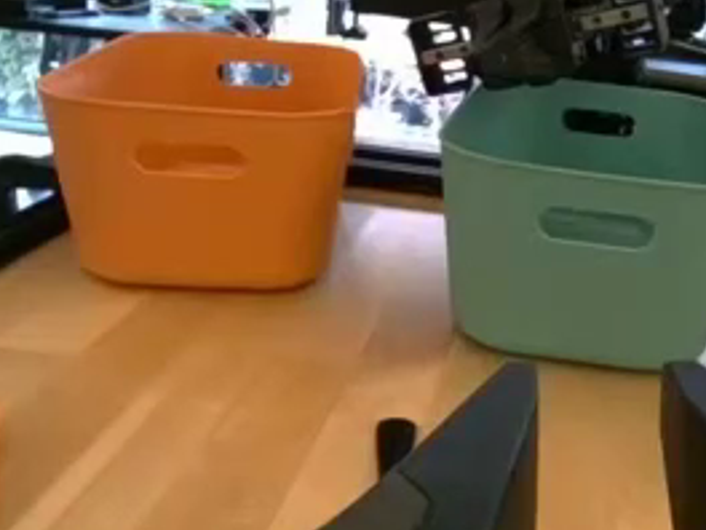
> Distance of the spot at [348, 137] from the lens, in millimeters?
552 mm
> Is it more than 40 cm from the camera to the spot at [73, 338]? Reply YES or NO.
YES
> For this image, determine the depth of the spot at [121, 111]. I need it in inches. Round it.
21 in
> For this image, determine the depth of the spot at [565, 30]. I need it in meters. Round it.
0.54 m
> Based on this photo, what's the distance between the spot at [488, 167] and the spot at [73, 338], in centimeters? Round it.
25 cm
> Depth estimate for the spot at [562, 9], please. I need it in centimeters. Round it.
55 cm
